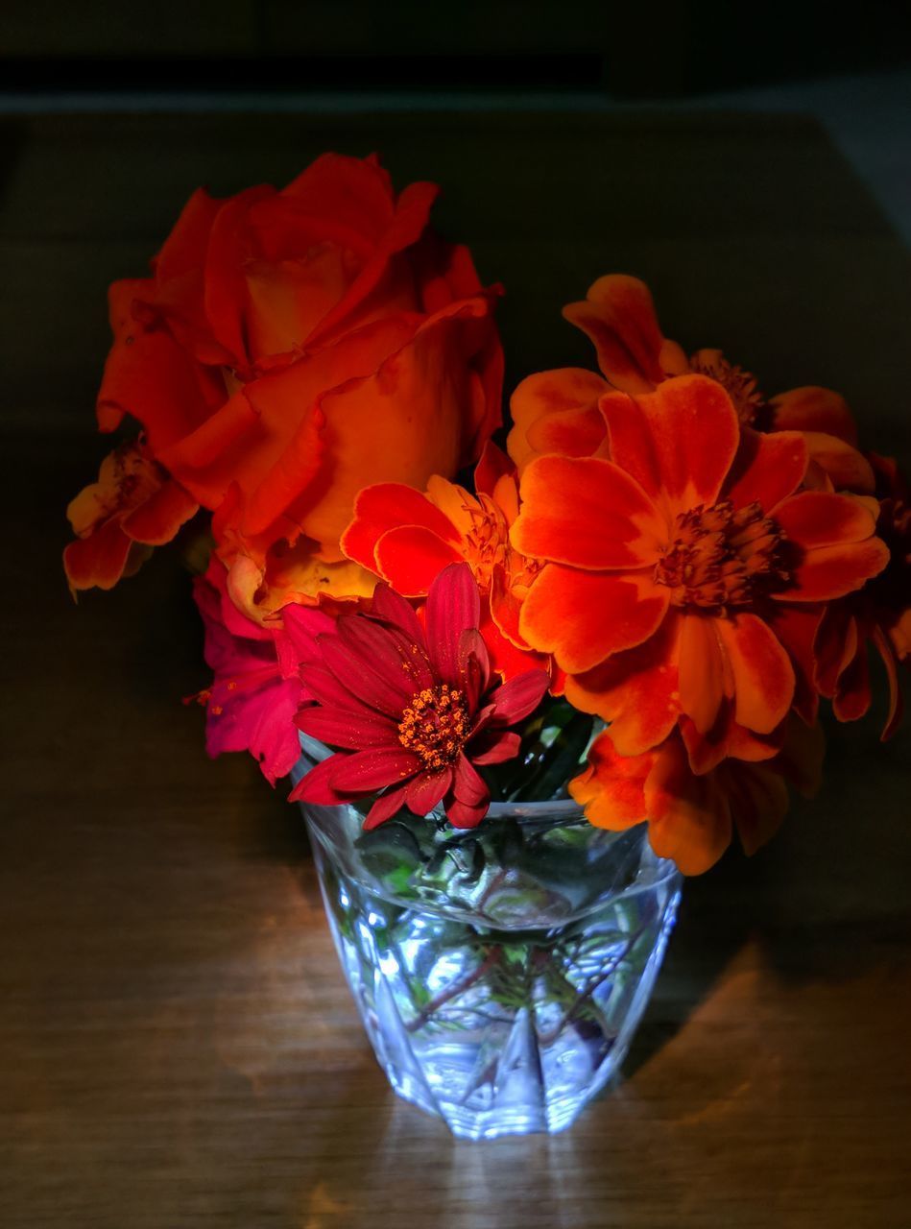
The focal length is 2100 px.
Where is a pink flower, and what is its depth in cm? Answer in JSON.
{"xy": [413, 706], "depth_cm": 36.4}
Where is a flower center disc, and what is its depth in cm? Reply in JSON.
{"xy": [721, 557], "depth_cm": 34.9}
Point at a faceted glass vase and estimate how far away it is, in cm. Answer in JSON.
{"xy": [494, 953], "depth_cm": 45.0}
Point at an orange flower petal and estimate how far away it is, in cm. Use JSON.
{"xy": [402, 418], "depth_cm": 36.8}
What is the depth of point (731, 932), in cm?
53.2
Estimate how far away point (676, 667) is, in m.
0.35
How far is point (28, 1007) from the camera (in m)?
0.51
